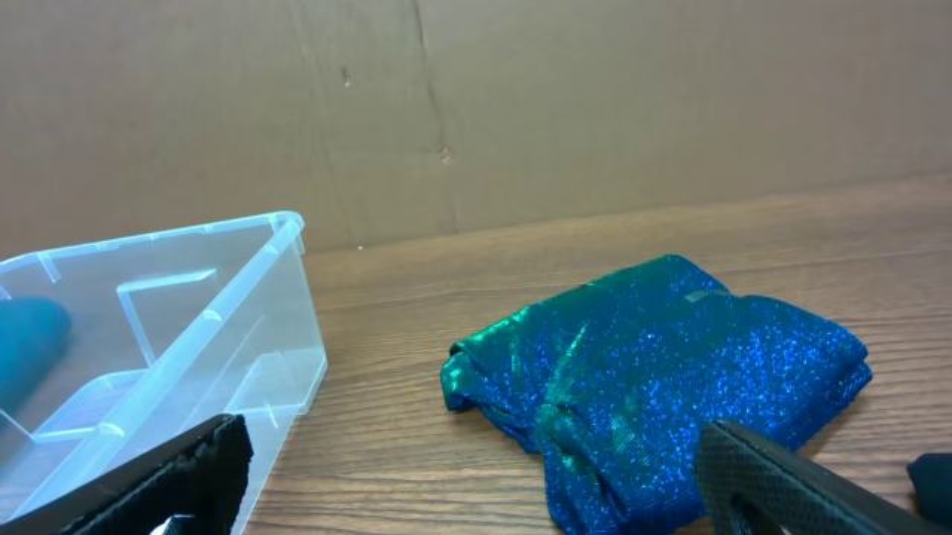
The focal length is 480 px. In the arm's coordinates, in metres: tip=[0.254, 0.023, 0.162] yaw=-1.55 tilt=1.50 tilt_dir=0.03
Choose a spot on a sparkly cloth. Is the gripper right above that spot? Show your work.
Sparkly cloth: at (640, 370)
Spot straight below the gripper: below the image
Gap right in the image ≈ 0.079 m
Gap up in the image ≈ 0.157 m
Image right, in the arm's axes = (cos(yaw), sin(yaw)) = (cos(-1.55), sin(-1.55)) = (0.021, -1.000)
Image up, in the arm's axes = (-sin(yaw), cos(yaw)) = (1.000, 0.021)
Move = gap right * image right + gap up * image up = 0.079 * (0.021, -1.000) + 0.157 * (1.000, 0.021) = (0.159, -0.076) m
New position = tip + move = (0.254, 0.023) + (0.159, -0.076) = (0.413, -0.053) m
Distance to move = sqrt(0.159^2 + (-0.076)^2) = 0.176 m
Lined up (within 0.02 m)? 0.176 >= 0.02, so no
